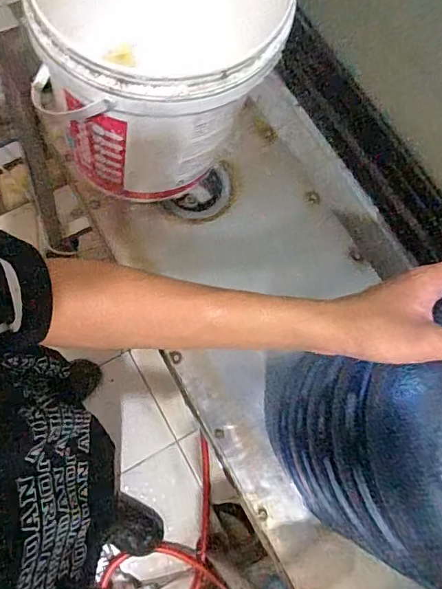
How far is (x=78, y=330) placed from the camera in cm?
35.3

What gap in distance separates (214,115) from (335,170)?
0.378m

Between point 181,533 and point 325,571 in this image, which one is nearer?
point 325,571

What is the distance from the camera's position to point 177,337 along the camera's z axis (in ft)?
1.196

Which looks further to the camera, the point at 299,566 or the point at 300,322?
the point at 299,566

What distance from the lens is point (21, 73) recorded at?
1116 mm

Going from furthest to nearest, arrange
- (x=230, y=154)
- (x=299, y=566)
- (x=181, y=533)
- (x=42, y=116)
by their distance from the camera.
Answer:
(x=181, y=533) → (x=299, y=566) → (x=230, y=154) → (x=42, y=116)

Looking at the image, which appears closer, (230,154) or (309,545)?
(230,154)

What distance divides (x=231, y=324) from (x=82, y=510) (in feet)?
0.852

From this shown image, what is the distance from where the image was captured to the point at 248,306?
0.362m

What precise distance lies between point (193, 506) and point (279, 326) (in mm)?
1117

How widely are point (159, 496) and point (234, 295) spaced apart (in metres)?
1.119

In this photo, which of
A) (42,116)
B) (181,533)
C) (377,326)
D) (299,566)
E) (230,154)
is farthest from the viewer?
(181,533)

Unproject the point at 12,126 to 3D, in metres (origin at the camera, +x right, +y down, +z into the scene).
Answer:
(-0.638, -0.515, 1.268)

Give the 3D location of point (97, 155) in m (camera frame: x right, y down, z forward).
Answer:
(-0.179, -0.200, 0.621)

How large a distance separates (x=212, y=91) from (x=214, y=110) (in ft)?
0.168

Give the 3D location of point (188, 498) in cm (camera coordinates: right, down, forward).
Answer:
(-10.6, 55.8, 132.0)

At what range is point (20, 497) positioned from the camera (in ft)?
1.060

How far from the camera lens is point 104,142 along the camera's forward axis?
0.579 m

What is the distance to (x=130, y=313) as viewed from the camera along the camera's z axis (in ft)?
1.164

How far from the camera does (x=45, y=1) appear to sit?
0.617m

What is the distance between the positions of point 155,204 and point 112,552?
1.013 meters

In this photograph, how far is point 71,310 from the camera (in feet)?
1.139
